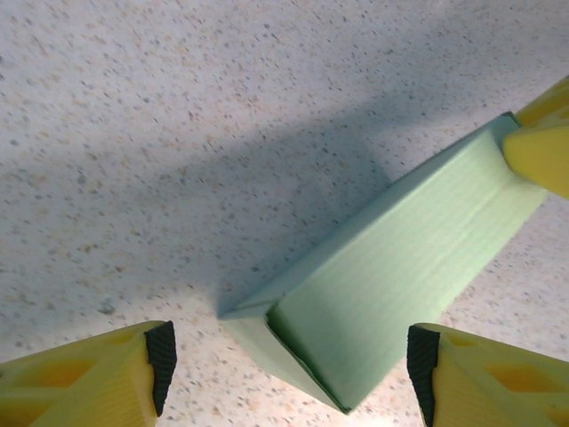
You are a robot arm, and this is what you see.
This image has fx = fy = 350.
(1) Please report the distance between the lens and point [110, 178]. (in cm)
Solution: 19.7 centimeters
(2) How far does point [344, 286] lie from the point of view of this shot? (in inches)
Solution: 4.6 inches
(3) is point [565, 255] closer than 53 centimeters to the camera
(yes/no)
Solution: yes
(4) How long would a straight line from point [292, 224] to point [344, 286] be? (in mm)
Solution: 109 millimeters
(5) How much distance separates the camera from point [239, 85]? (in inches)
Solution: 9.4 inches
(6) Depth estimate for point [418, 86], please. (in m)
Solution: 0.293 meters
